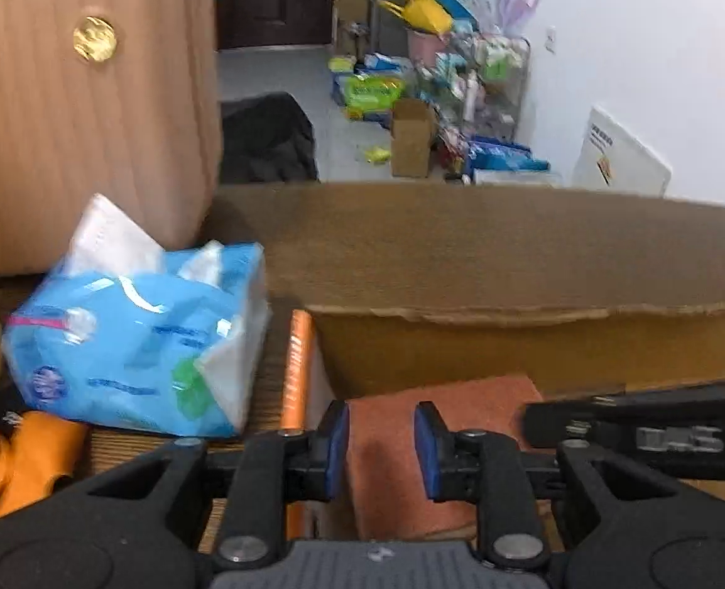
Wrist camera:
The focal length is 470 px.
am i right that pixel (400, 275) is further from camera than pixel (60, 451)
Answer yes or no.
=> yes
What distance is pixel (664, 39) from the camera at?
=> 87.2 cm
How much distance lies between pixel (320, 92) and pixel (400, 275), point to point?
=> 296.4 cm
